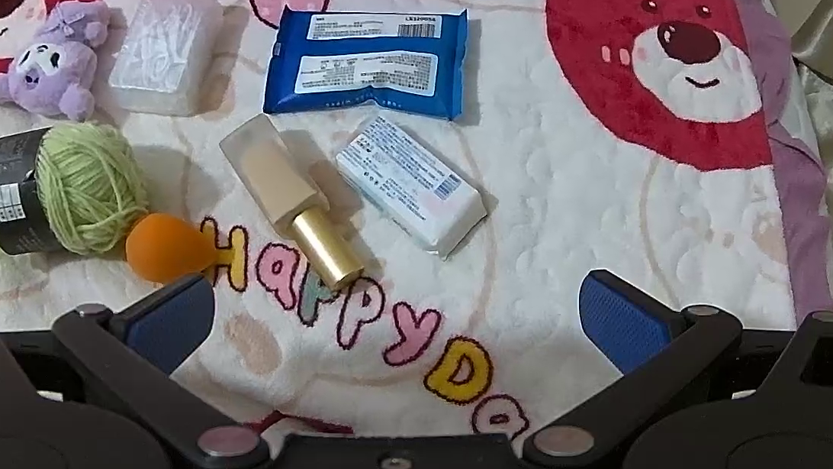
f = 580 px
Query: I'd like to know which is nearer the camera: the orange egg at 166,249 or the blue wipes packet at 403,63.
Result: orange egg
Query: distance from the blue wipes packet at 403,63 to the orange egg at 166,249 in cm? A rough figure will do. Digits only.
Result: 18
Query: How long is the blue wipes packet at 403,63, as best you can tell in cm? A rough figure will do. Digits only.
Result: 13
